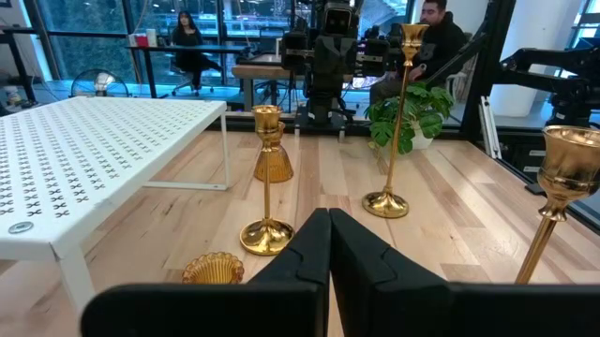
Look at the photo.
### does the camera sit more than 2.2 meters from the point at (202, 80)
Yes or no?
yes

